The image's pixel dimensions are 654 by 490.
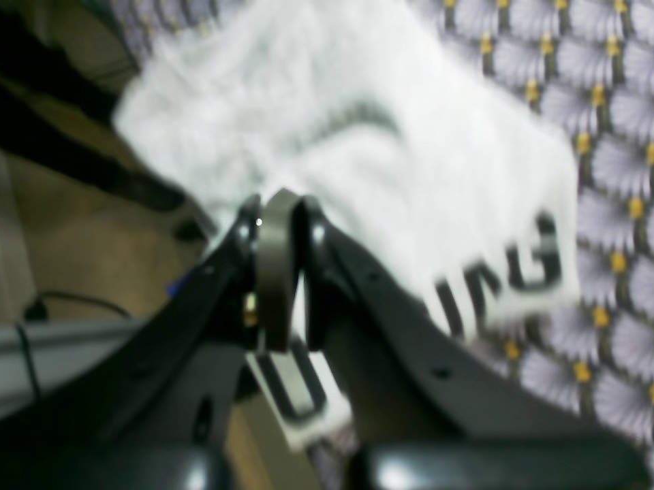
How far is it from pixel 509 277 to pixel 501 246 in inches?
0.59

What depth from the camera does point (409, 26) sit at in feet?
0.73

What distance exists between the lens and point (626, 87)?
0.598 feet

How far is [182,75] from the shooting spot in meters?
0.25

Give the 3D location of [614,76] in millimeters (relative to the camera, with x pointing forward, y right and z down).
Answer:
(185, 133, -79)

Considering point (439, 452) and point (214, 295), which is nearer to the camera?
point (439, 452)

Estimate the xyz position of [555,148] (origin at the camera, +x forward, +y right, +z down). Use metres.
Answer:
(0.183, 0.106, -0.045)

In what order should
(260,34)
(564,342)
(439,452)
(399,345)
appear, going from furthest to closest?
(260,34), (564,342), (399,345), (439,452)

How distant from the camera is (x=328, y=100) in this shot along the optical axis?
0.23m

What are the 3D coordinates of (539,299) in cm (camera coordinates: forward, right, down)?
(17.8, 9.6, 2.5)

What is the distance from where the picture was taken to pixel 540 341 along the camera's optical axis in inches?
6.91

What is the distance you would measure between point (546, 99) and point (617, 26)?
4.8cm

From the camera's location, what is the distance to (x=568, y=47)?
19.4 cm

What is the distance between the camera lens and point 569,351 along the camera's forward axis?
17.2 centimetres

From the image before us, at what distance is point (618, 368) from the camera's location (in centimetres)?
16.7

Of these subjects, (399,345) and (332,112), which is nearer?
(399,345)

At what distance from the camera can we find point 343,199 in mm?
206

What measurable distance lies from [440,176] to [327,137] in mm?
68

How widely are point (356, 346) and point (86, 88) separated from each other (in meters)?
1.21

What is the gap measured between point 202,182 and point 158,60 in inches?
4.14

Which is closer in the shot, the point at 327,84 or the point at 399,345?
the point at 399,345

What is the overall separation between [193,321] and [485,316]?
15.3 centimetres

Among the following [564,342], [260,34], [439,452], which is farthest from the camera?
[260,34]
